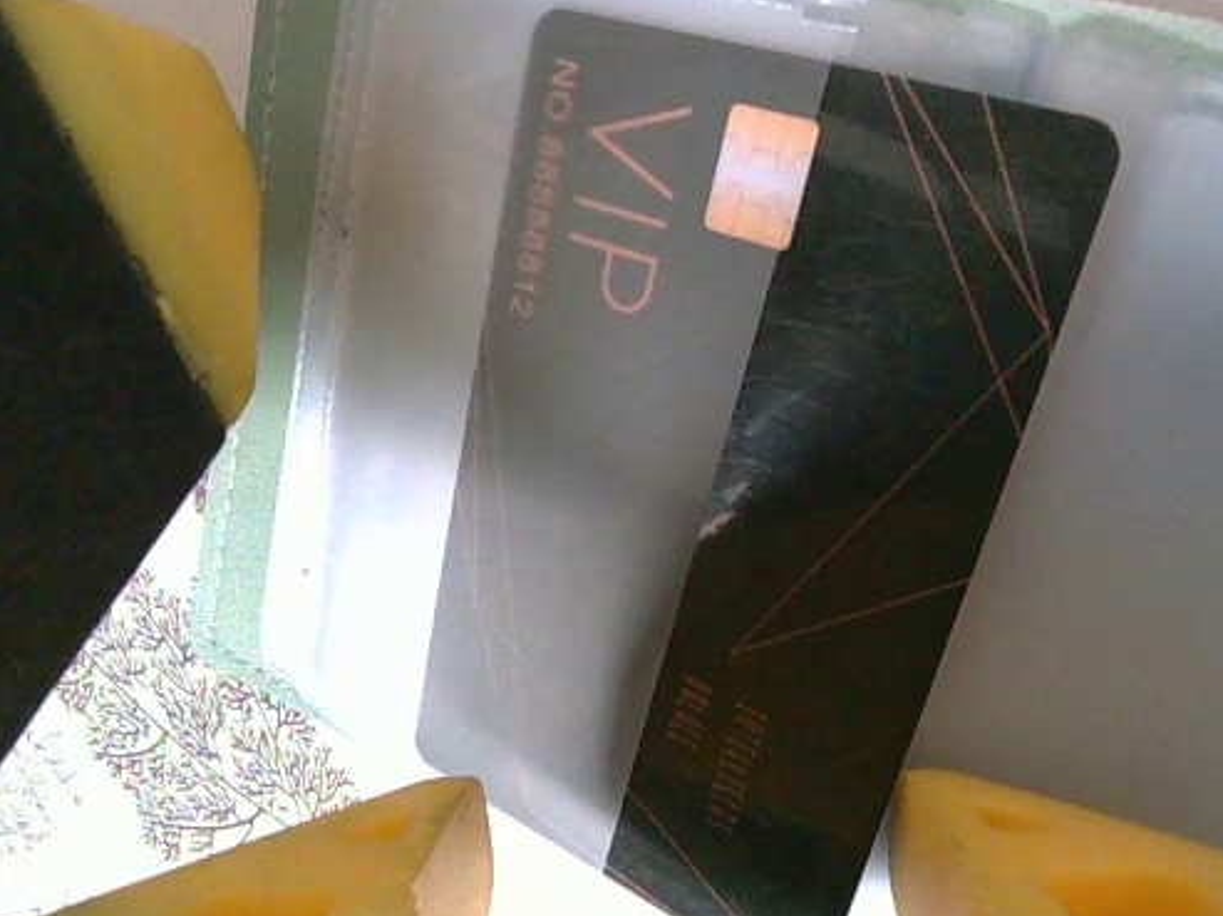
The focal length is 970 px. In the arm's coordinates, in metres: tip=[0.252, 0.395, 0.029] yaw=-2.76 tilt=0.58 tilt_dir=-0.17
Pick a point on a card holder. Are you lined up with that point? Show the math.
Card holder: pixel (298, 55)
Spot straight below the gripper: (748, 762)
Gap right in the picture ≈ -0.060 m
Gap up in the picture ≈ 0.081 m
Picture right, in the arm's axes = (cos(yaw), sin(yaw)) = (cos(-2.76), sin(-2.76)) = (-0.928, -0.372)
Picture up, in the arm's axes = (-sin(yaw), cos(yaw)) = (0.372, -0.928)
Move = gap right * picture right + gap up * picture up = -0.060 * (-0.928, -0.372) + 0.081 * (0.372, -0.928) = (0.086, -0.053) m
New position = tip + move = (0.252, 0.395) + (0.086, -0.053) = (0.338, 0.342) m
Distance to move = sqrt(0.086^2 + (-0.053)^2) = 0.101 m
Lined up (within 0.02 m)? 0.101 >= 0.02, so no
